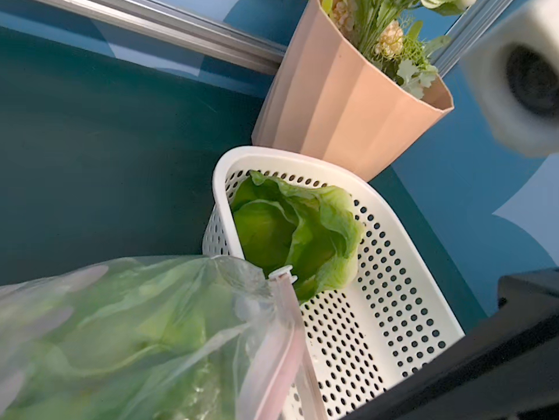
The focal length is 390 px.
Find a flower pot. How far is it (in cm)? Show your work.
Location: (337, 106)
Edges: (279, 67), (424, 132)
Size in the image = sqrt((424 - 279)**2 + (132 - 67)**2) = 159 px
Real size ~ 16.6 cm
Depth = focal length * real size / size in the image = 390 * 16.6 / 159 = 40.7 cm
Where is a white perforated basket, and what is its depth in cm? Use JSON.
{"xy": [386, 306], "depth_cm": 42.3}
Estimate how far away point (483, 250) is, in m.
0.62
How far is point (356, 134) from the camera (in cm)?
40.2
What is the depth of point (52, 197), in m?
0.33
